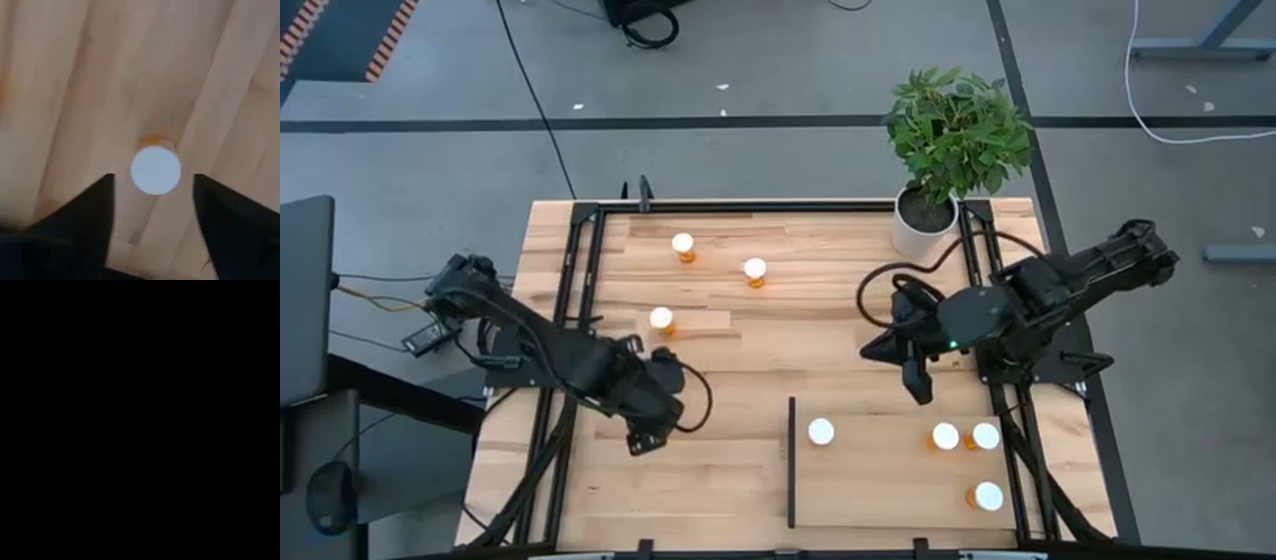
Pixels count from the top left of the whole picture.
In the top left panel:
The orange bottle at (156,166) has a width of 4.4 cm.
